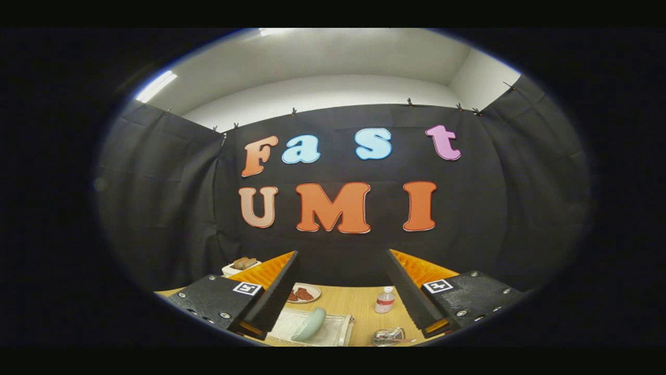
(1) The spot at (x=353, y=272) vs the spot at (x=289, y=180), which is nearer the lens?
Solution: the spot at (x=353, y=272)
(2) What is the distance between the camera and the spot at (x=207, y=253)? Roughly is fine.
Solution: 31 inches
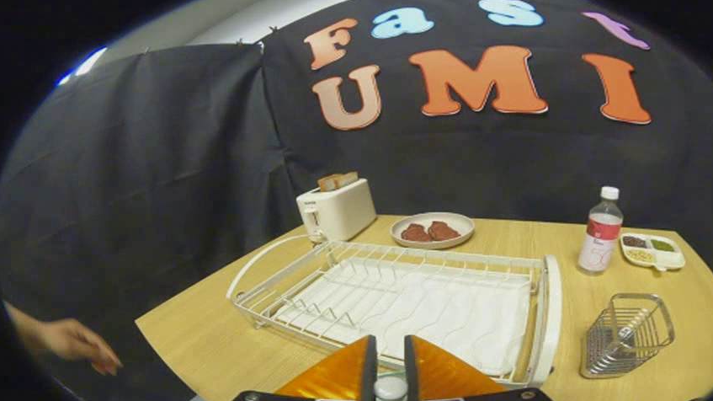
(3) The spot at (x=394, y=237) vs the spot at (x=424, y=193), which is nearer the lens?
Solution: the spot at (x=394, y=237)
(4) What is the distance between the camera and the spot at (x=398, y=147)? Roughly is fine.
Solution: 32 inches
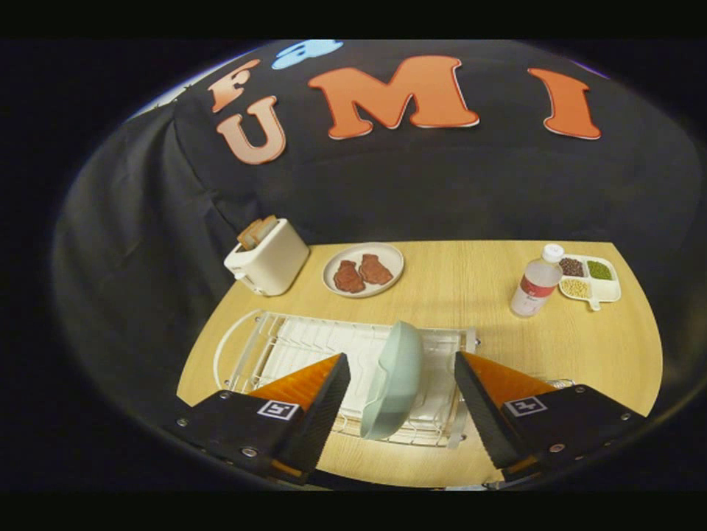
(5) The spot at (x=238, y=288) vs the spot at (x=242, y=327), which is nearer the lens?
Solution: the spot at (x=242, y=327)
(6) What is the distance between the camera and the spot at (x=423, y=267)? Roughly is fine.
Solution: 21 inches
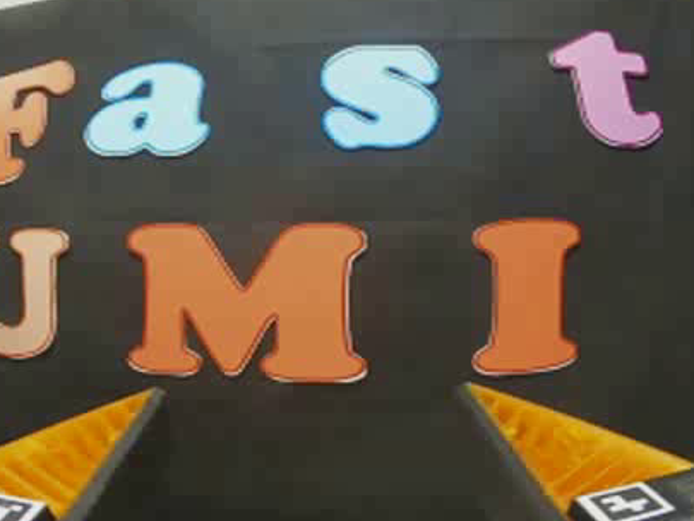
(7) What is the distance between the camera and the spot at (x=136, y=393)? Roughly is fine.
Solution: 29 inches
